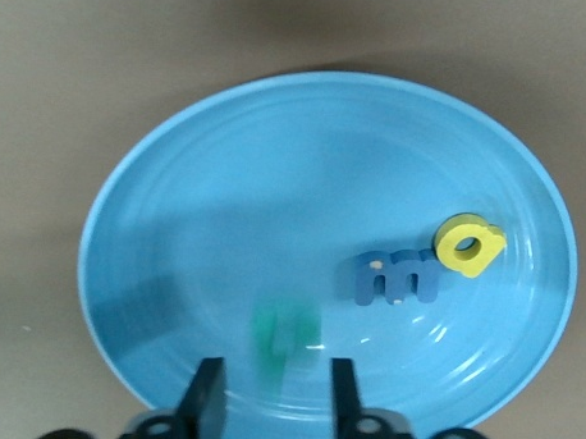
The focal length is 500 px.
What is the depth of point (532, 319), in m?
0.211
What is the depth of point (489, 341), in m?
0.223
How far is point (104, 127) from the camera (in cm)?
19.0
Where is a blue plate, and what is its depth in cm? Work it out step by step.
Location: (215, 207)
Endpoints: (87, 325), (564, 202)
Apparent span = √((564 − 87)² + (325 − 202)²) = 493 px
Actual span ≈ 18.9 cm
Distance = focal length × actual span / apparent span = 500 × 18.9 / 493 = 19.2 cm
